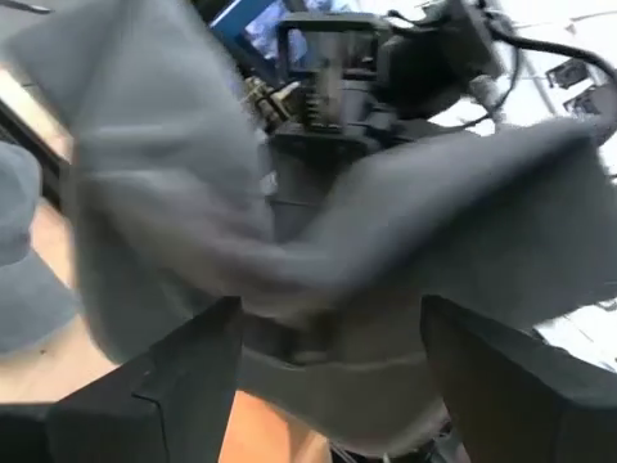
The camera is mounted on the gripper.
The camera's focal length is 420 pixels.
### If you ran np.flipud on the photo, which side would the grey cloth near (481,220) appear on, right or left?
right

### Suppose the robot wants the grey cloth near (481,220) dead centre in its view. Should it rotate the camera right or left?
right

